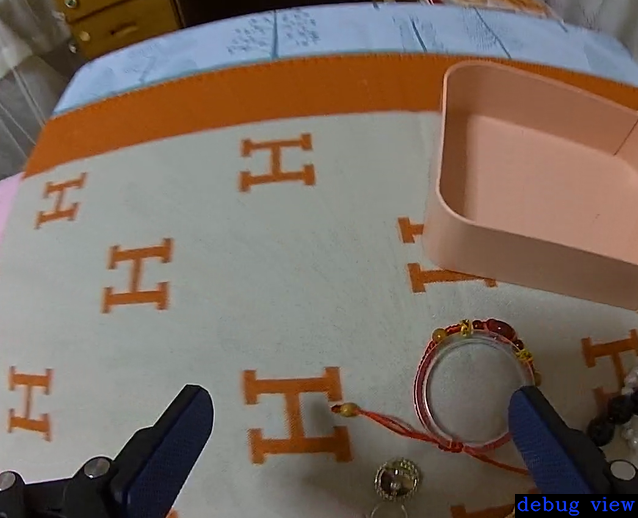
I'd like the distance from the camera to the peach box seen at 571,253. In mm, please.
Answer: 138
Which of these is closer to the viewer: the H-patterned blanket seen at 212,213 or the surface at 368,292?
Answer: surface at 368,292
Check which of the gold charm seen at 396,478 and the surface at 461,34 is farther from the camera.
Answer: surface at 461,34
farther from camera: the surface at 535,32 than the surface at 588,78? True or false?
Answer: true
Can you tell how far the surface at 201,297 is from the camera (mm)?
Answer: 190
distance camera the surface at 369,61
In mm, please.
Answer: 270
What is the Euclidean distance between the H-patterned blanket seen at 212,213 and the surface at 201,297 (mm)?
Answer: 52
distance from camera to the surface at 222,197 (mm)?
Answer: 218
